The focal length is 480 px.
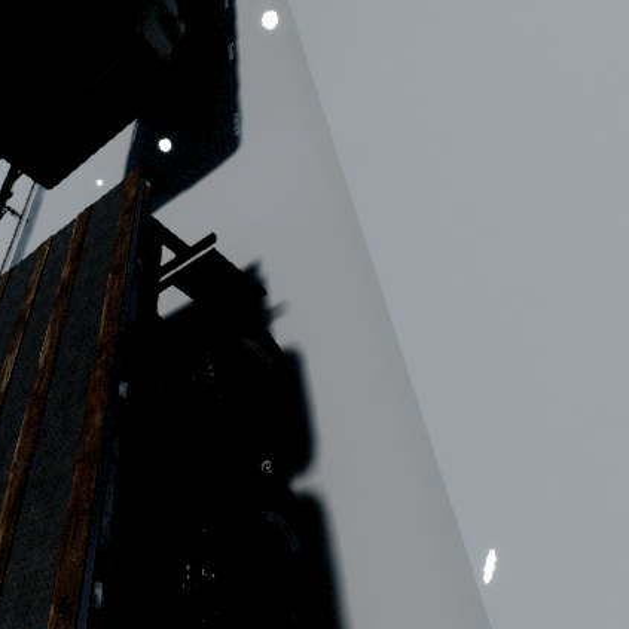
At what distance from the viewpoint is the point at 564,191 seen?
296cm

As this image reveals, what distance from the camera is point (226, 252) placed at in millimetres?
5511

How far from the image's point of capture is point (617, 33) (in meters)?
3.31

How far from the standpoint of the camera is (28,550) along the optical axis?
7.57ft

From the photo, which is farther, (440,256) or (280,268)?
(280,268)

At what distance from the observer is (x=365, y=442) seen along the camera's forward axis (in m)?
3.40

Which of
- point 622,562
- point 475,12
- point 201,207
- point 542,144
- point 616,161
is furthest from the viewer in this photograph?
point 201,207

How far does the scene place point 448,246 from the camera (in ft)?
10.6

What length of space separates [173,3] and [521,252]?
6.58 m

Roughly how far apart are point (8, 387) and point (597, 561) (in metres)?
3.65

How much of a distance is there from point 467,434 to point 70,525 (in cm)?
203

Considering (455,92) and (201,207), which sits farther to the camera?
(201,207)

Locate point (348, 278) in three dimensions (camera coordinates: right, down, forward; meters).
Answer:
(0.29, -0.32, 4.23)

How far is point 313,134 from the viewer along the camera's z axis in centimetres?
569

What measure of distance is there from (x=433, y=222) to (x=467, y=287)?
0.63 m

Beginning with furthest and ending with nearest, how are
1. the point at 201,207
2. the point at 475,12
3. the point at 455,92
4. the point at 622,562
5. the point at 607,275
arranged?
the point at 201,207, the point at 475,12, the point at 455,92, the point at 607,275, the point at 622,562

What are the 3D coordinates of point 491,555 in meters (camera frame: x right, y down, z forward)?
(0.60, 0.82, 1.68)

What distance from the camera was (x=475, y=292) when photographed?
2.96 metres

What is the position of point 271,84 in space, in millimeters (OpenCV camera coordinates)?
(-658, -3437, 7014)

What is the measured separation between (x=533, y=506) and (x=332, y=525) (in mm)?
1409

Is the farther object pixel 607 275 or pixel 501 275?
pixel 501 275

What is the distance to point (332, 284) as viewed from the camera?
4.31 metres

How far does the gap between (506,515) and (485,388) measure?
0.64 meters
